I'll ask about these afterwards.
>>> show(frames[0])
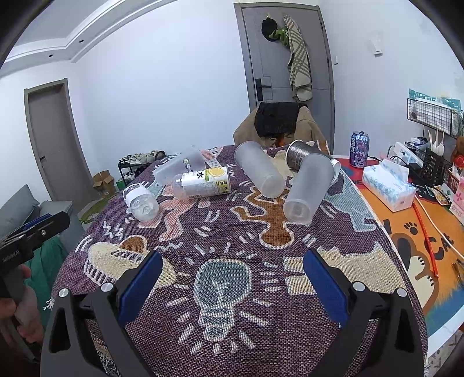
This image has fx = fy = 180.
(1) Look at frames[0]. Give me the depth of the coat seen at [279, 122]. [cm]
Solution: 95.8 centimetres
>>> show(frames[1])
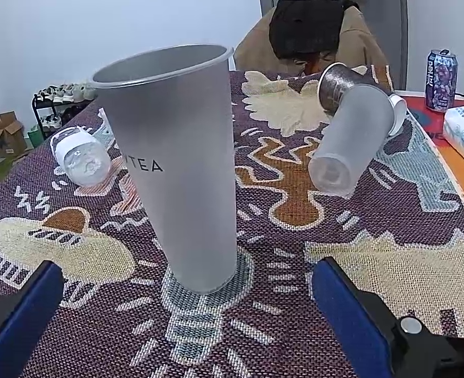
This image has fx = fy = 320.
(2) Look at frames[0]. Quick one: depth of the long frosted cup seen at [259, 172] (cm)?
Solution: 38.6 centimetres
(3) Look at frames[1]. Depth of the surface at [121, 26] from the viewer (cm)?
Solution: 173.0 centimetres
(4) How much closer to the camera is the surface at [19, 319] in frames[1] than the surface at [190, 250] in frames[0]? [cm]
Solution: 21.0 centimetres
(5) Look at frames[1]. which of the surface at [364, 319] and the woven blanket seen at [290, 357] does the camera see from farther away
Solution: The woven blanket seen at [290, 357]
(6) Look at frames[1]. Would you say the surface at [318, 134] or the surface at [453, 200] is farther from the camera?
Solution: The surface at [318, 134]
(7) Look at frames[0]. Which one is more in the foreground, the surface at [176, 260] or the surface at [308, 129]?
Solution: The surface at [176, 260]
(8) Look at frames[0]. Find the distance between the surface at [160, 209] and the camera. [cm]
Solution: 40.3 centimetres
